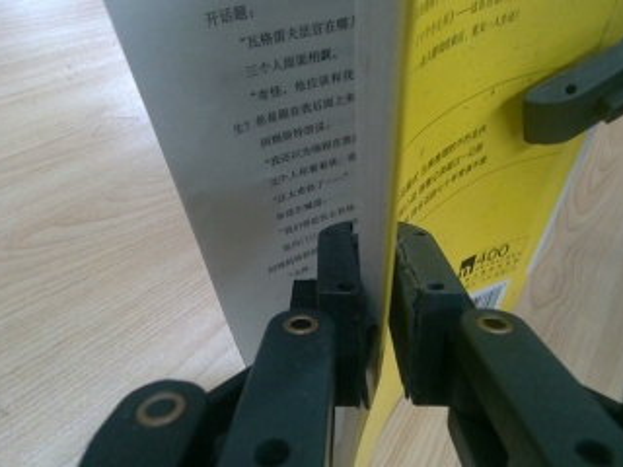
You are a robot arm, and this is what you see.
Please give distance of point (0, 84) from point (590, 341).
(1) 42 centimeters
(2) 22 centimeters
1
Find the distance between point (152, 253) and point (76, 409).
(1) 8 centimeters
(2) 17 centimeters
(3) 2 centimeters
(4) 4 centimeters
1
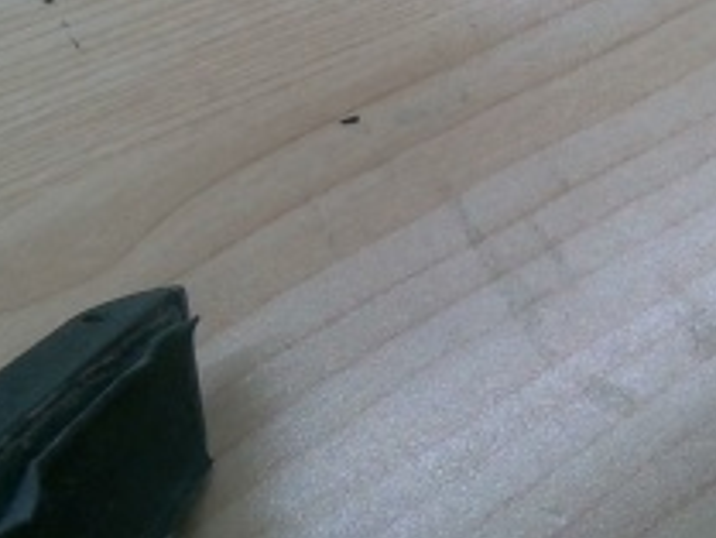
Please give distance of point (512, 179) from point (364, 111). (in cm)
3 centimeters
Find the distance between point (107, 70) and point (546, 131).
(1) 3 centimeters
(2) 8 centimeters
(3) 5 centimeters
2
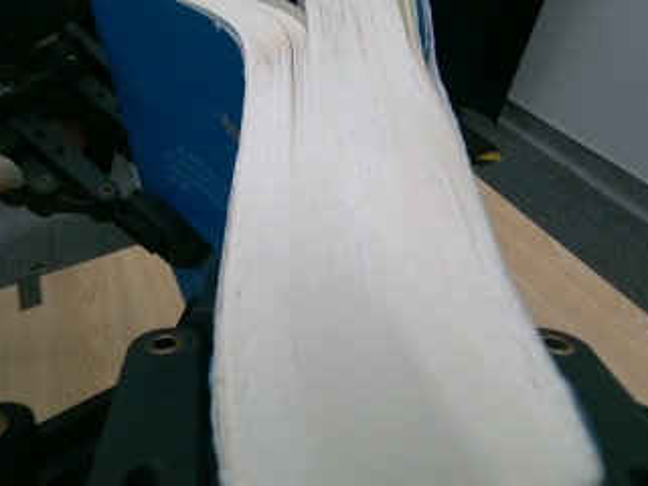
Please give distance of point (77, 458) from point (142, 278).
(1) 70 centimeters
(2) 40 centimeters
2
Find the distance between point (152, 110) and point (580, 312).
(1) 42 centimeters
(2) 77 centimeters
1
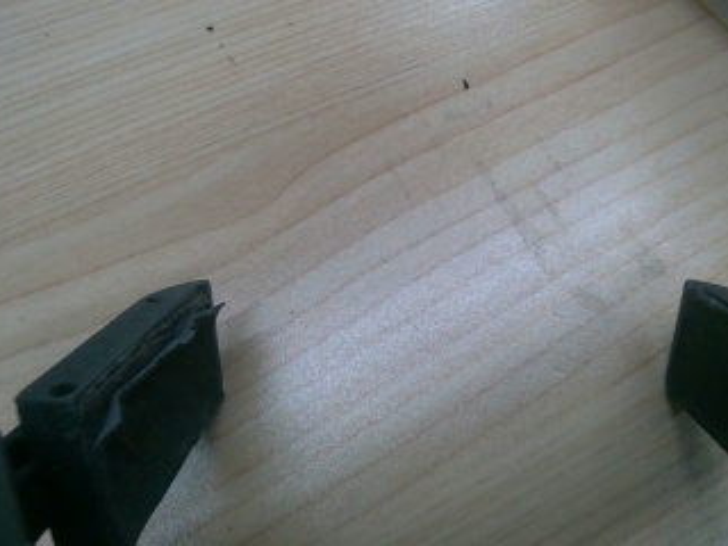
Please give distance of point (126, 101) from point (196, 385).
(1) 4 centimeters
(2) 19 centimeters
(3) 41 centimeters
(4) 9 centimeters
4
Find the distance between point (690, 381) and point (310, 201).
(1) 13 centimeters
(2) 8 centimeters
2
